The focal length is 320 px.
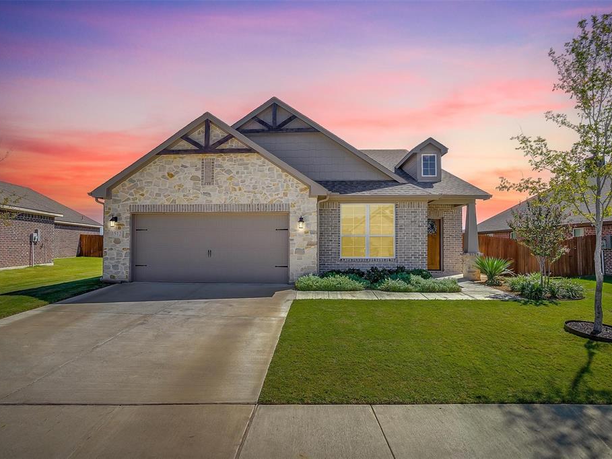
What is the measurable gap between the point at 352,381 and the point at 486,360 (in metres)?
2.40

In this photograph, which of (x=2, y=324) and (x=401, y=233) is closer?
(x=2, y=324)

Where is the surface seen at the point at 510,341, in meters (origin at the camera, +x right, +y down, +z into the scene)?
(3.87, 2.12, 6.15)

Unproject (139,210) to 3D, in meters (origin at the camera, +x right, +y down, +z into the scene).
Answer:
(-6.14, -0.69, 11.76)

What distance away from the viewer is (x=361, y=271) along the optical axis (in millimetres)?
12543

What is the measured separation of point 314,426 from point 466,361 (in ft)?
9.77

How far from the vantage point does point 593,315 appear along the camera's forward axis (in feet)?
26.4

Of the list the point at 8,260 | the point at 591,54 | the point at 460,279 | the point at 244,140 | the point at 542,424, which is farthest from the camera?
the point at 8,260

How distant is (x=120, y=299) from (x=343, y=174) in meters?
9.69

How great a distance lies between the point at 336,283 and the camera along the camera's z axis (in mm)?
10920

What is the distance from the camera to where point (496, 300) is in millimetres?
9601

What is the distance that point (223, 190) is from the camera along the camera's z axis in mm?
11682

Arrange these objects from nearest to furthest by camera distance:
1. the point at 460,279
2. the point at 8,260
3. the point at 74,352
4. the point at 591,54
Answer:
the point at 74,352
the point at 591,54
the point at 460,279
the point at 8,260

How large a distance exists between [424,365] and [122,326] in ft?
20.6

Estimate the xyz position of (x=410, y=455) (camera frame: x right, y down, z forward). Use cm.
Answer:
(101, 220, 314)

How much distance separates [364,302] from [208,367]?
5.15 meters

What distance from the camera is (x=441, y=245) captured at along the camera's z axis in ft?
49.2

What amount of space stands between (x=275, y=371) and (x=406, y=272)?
8.77m

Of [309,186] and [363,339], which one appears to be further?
[309,186]

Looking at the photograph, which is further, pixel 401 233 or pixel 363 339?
pixel 401 233

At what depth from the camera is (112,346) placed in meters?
5.94

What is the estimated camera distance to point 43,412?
387 centimetres

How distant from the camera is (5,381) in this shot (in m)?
4.63
